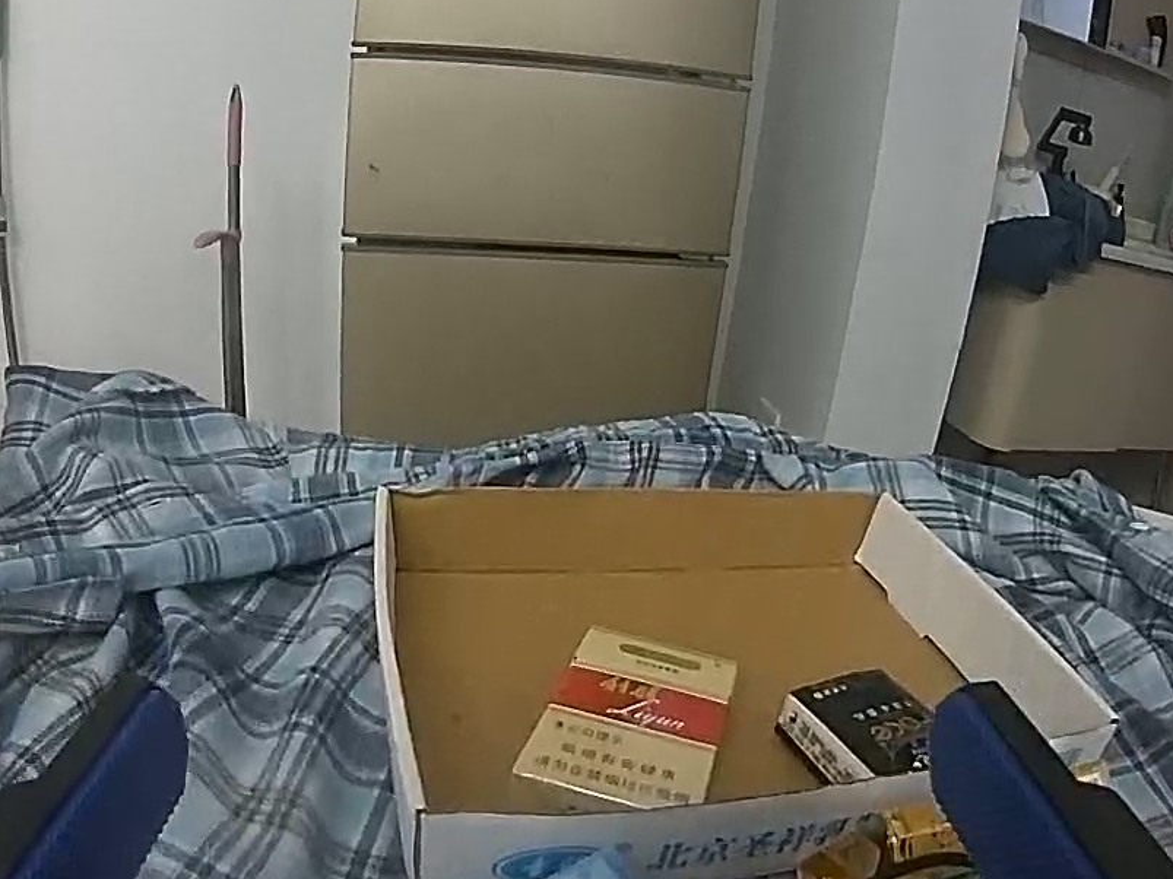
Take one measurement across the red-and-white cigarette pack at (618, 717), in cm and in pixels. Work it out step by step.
Actual size: about 5.5 cm
Endpoints: (550, 700), (720, 743)
Size in the image = sqrt((720 - 550)^2 + (743 - 700)^2) = 175 px
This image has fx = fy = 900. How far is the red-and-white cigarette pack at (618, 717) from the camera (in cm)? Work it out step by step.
Distance from the camera = focal length * actual size / size in the image = 900 * 5.5 / 175 = 28.3 cm
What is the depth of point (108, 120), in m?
1.416
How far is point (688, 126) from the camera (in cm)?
113.0
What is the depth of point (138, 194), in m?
1.481
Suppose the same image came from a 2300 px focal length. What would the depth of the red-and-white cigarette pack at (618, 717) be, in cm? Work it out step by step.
Distance from the camera = focal length * actual size / size in the image = 2300 * 5.5 / 175 = 72.3 cm
